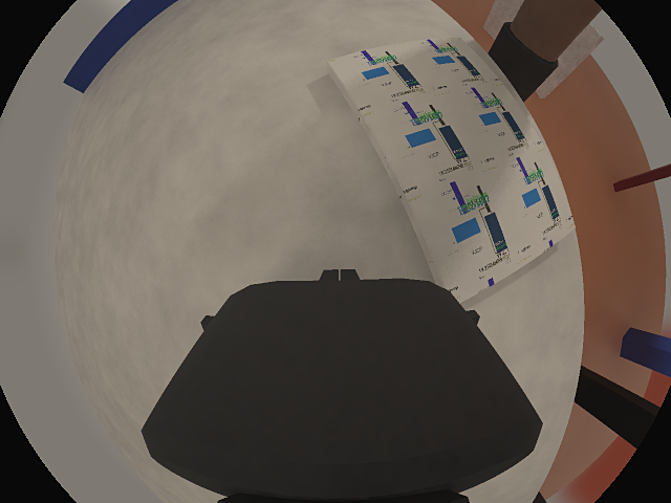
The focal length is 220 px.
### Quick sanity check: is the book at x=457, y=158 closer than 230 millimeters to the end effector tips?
Yes.

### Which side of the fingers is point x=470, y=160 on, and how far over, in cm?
9.1 centimeters right.

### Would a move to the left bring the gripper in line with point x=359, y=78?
No.

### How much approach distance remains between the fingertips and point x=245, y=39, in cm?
Around 14.2 centimeters forward.

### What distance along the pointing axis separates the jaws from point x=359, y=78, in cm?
Close to 6.6 centimeters.

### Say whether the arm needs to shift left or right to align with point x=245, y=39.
Left, as far as I can tell.

